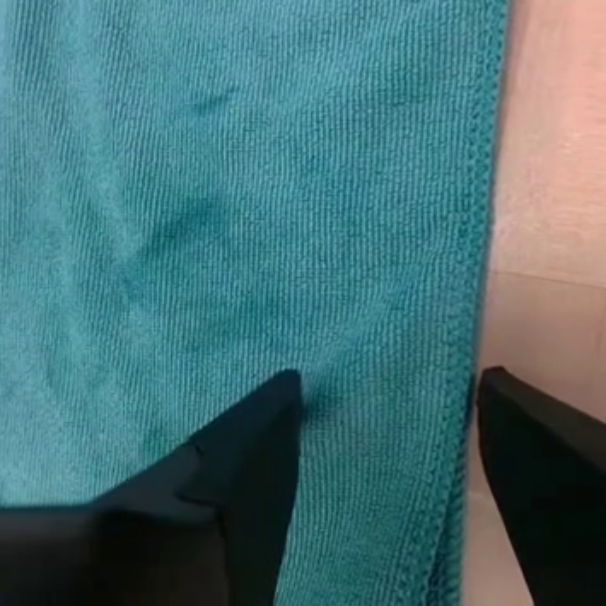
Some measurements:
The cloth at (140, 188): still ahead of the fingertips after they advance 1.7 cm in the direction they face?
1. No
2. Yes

2

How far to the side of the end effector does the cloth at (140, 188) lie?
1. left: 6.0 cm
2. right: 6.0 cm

1

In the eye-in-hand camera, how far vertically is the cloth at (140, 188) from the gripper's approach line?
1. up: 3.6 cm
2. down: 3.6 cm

1

